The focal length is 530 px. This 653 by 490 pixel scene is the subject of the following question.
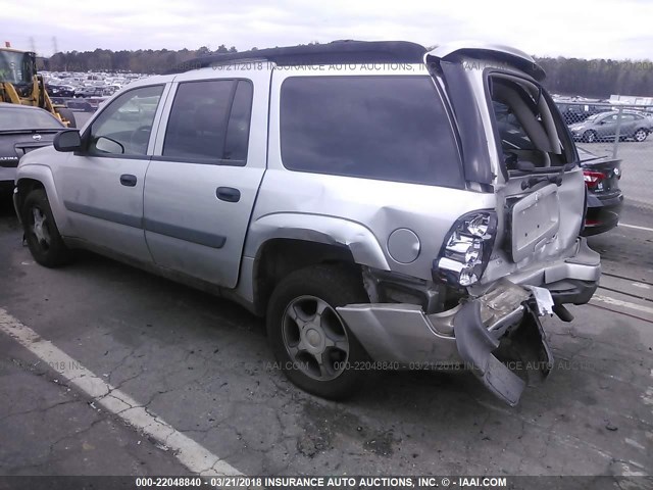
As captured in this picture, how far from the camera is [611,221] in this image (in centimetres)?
609

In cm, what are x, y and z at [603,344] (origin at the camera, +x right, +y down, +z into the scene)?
(210, 76, 406)

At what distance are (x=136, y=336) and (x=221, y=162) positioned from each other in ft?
4.92

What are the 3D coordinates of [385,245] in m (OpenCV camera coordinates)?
(0.29, 0.00, 2.62)

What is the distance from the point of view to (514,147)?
3.70m

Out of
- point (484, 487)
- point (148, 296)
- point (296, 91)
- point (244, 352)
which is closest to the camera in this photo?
point (484, 487)

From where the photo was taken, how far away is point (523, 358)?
9.95 ft

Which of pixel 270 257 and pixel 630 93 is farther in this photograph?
pixel 630 93

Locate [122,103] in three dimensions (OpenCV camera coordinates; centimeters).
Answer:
(-163, -113, 429)

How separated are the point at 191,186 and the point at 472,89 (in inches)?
74.8

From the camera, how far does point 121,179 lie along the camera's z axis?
407cm

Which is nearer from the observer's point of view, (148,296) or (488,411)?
(488,411)

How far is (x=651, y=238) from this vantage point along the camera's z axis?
7312 mm

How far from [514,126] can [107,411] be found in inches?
126

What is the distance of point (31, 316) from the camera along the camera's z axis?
167 inches

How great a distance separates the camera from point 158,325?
415 cm

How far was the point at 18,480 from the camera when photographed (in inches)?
99.3

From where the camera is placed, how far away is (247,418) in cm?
304

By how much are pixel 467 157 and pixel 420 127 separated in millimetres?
298

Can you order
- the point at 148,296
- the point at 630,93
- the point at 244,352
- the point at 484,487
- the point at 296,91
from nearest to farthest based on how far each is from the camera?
1. the point at 484,487
2. the point at 296,91
3. the point at 244,352
4. the point at 148,296
5. the point at 630,93

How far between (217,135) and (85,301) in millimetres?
2077

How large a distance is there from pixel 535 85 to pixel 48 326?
12.8 ft

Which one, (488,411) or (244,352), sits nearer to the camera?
(488,411)
